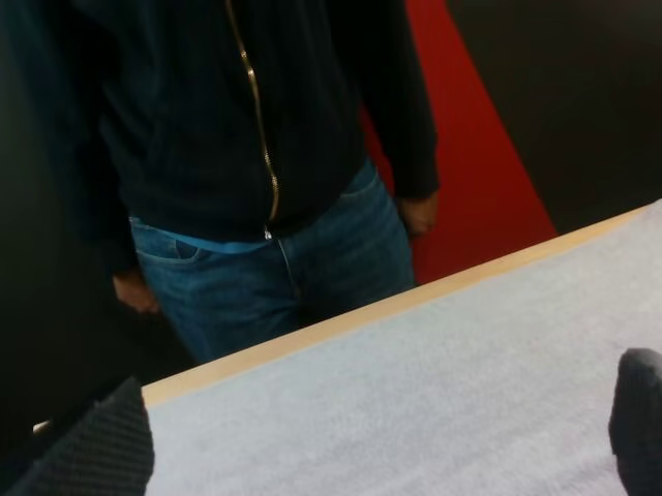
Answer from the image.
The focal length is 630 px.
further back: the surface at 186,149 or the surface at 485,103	surface at 485,103
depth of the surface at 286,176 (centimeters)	83.0
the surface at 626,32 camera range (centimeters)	136.6
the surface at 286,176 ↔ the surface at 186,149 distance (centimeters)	13.0
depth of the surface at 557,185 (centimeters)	142.4
